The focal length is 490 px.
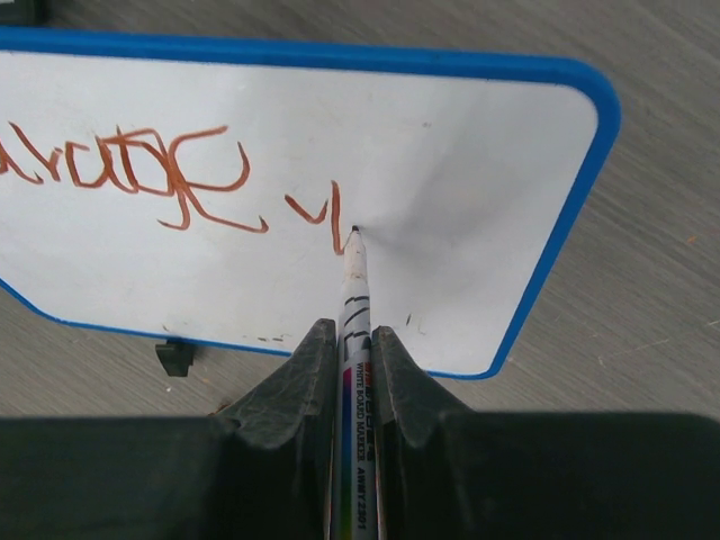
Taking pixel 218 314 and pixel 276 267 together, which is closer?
pixel 276 267

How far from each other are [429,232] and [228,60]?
8.8 centimetres

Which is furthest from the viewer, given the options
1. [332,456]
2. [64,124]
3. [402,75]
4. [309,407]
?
[64,124]

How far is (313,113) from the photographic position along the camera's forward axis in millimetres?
148

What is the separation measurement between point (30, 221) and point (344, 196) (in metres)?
0.158

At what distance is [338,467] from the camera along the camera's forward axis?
105 mm

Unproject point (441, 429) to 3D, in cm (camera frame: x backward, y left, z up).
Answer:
(-4.0, -0.7, -1.3)

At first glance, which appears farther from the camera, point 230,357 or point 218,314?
point 230,357

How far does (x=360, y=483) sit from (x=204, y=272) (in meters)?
0.167

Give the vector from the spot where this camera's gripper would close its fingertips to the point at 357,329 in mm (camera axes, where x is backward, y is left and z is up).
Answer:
(15, -1, 4)

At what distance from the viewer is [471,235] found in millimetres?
177

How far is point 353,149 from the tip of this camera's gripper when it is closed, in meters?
0.059

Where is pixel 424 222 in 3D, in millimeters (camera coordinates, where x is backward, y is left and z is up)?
(-177, -24, 17)

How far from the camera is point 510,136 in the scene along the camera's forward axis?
0.460ft

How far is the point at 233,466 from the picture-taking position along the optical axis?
43mm

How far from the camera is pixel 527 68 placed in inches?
4.89

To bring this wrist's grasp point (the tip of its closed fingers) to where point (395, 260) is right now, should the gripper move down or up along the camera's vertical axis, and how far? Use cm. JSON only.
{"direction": "up", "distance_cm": 2.4}

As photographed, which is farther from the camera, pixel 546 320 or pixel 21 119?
pixel 546 320

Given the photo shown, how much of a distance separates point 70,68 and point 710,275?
344mm

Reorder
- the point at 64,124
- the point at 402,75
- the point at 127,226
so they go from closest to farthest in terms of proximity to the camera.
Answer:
the point at 402,75 < the point at 64,124 < the point at 127,226

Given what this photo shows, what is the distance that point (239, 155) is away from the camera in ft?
0.553

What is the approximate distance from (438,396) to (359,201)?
0.101 metres

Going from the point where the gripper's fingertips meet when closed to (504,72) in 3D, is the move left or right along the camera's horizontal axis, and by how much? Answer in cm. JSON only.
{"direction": "right", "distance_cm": 3.9}

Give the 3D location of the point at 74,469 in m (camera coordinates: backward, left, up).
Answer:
(-0.032, 0.019, -0.013)

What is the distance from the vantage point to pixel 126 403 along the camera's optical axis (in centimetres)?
35.6

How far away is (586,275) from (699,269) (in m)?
0.067

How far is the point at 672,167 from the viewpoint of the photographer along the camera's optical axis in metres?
0.290
